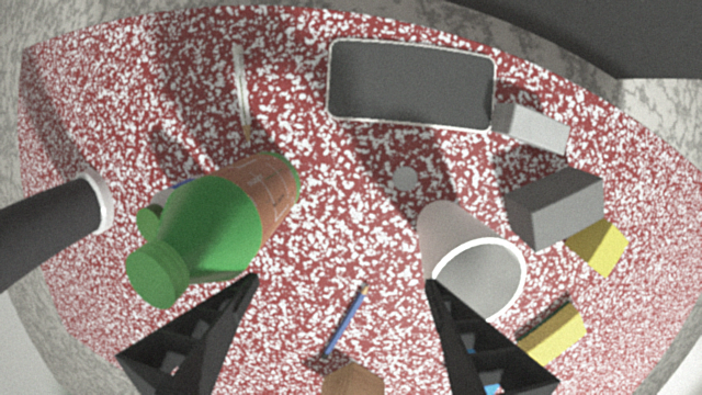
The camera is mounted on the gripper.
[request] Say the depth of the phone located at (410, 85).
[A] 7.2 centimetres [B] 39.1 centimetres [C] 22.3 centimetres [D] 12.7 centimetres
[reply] [C]
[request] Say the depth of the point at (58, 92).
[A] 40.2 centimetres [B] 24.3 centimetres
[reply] [B]
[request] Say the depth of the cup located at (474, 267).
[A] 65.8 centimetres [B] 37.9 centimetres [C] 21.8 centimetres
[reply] [C]
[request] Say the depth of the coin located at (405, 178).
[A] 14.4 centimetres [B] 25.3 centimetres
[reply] [B]
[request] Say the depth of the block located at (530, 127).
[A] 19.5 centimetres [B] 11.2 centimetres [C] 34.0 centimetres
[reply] [A]
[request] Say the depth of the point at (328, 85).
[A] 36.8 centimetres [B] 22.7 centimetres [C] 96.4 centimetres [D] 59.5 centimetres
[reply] [B]
